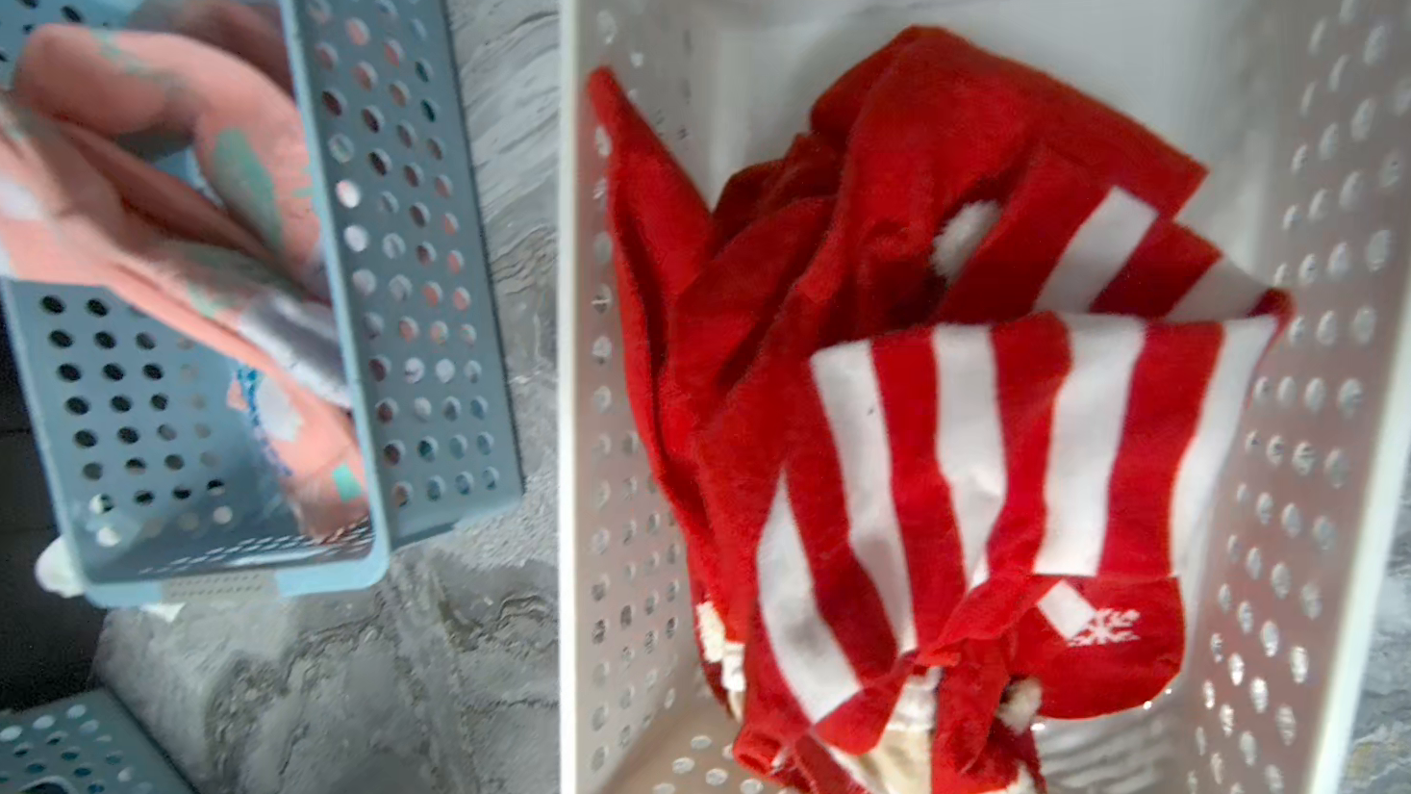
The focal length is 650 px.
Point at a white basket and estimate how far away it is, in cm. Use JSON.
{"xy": [1292, 44], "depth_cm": 18.9}
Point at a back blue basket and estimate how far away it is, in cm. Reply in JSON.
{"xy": [176, 525], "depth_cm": 33.8}
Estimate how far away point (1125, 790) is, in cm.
23.9
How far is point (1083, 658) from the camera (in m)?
0.224
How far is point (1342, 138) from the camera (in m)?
0.159
